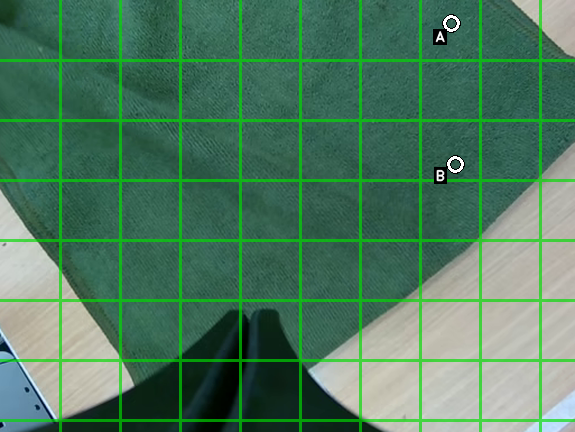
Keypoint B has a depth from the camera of 27 centimeters.
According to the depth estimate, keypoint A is 28 centimeters from the camera.
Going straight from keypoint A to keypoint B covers 10 centimeters.
